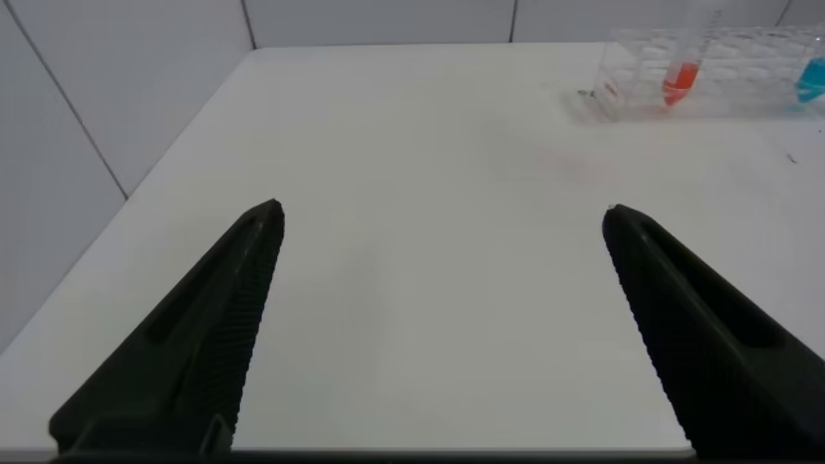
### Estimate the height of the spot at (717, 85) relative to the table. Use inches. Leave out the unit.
0.8

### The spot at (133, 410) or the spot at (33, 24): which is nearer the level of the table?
spot at (33, 24)

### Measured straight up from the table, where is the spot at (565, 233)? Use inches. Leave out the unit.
0.0

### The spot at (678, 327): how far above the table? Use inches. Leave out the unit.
6.2

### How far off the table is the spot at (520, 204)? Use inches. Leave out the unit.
0.0

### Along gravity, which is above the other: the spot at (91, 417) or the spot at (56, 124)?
spot at (91, 417)

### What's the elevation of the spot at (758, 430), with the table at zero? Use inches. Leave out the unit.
6.3

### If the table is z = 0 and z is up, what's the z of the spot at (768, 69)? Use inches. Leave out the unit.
1.3

